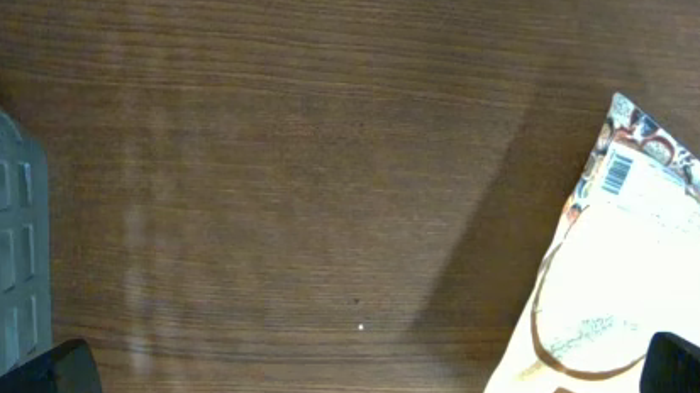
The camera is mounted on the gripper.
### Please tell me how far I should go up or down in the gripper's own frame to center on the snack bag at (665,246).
Move 11 cm down.

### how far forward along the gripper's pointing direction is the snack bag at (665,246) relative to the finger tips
19 cm more.

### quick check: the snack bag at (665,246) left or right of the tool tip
Right for the snack bag at (665,246).

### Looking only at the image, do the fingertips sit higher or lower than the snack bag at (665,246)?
The fingertips are lower in the image.

